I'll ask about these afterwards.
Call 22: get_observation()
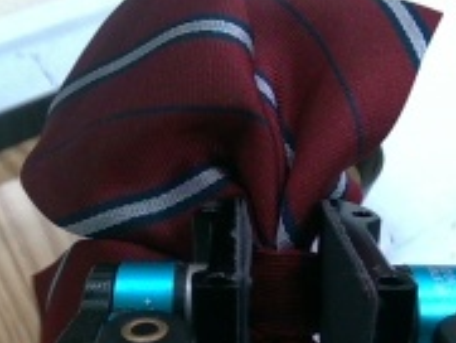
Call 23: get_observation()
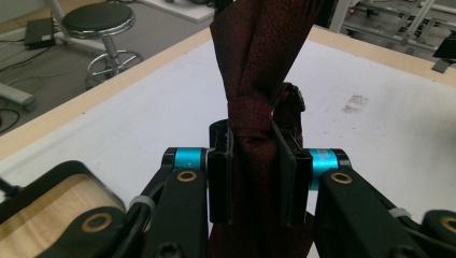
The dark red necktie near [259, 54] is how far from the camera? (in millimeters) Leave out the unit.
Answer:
77
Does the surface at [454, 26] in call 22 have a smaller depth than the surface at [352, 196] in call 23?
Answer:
no
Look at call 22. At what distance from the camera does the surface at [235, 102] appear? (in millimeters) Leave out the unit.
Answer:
88
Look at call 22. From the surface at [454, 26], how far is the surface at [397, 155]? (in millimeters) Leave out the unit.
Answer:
98
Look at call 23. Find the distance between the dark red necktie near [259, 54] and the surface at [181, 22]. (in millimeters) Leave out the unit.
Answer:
2165
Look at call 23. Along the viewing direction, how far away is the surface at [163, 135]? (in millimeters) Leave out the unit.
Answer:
292
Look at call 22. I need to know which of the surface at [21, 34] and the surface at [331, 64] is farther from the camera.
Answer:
surface at [21, 34]
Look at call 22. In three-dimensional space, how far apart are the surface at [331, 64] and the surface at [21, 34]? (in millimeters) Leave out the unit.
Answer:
224
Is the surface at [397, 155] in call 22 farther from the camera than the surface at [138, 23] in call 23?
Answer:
no
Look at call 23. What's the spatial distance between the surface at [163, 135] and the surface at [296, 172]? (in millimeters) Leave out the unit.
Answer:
242
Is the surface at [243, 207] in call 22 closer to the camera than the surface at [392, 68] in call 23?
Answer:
yes
